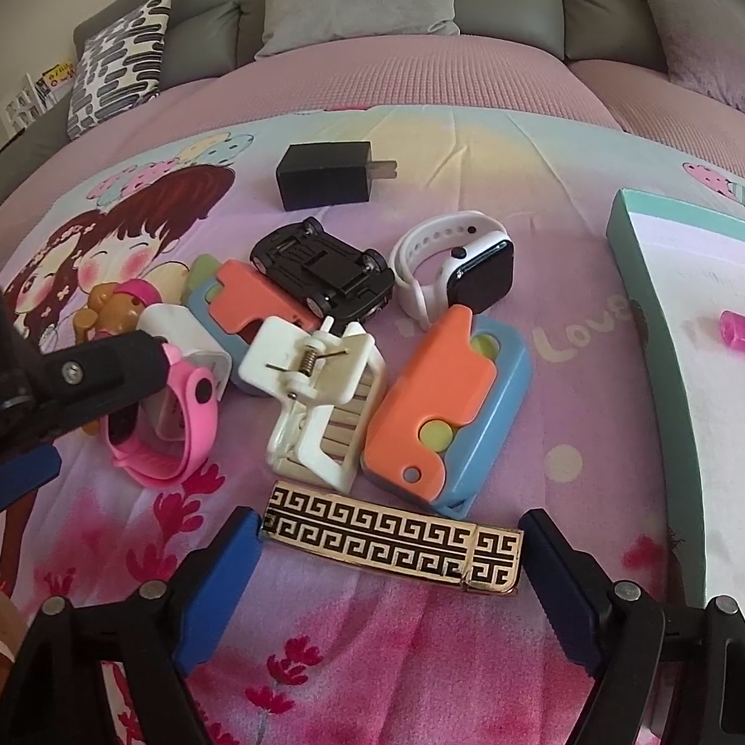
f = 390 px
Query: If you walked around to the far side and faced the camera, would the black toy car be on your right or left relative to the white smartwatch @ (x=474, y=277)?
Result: right
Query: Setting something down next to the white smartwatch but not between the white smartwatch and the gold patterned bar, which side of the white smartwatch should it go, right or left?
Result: right
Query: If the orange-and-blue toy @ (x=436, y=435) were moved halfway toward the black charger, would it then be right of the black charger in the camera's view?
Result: yes
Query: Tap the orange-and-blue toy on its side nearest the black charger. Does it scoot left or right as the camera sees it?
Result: right
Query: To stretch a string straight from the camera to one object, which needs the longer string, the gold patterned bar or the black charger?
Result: the black charger
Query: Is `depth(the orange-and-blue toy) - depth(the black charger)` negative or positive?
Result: negative
